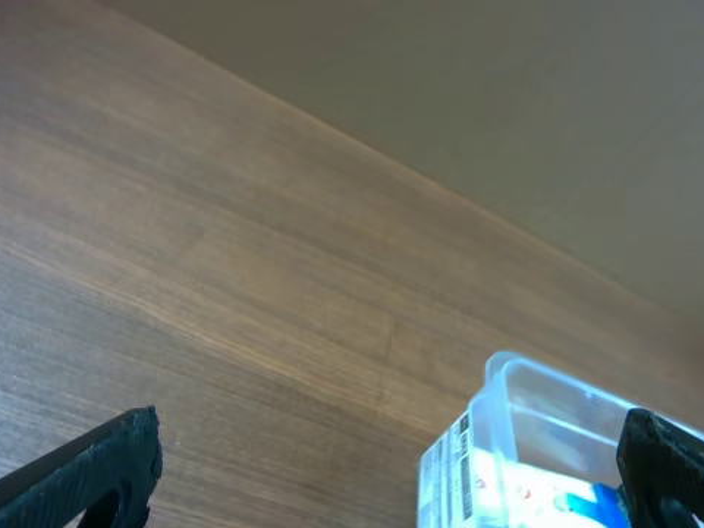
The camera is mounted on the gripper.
### Report the depth value at the point at column 549, row 97.
52.7 cm

### Depth-wise, which is further back, the point at column 647, row 207 or the point at column 156, row 123?
the point at column 647, row 207

### Does the point at column 41, row 437 appear deeper in the image than the point at column 638, row 361? (Y/N)
N

### Give me the depth of the point at column 484, row 258.
52.9 cm

### Estimate depth: the point at column 201, row 115.
49.2 cm

